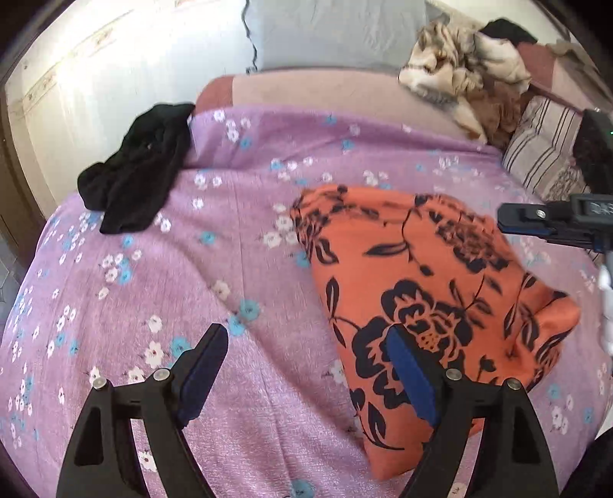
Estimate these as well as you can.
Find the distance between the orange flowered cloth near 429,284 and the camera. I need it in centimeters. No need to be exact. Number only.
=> 15
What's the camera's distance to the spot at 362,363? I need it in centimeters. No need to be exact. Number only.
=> 13
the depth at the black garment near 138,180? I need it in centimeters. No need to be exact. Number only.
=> 33
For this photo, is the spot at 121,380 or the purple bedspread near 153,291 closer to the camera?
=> spot at 121,380
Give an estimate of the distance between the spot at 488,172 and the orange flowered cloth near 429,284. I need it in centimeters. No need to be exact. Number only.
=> 54
